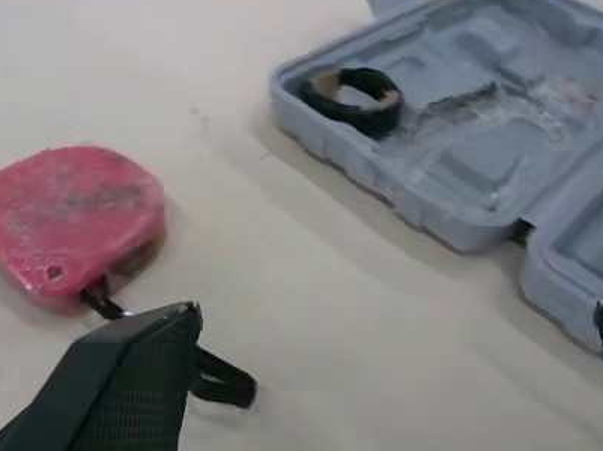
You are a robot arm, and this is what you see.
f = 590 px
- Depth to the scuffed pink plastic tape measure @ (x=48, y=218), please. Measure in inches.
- 7.2in from the camera.
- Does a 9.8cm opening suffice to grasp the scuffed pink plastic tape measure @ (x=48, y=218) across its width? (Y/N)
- Y
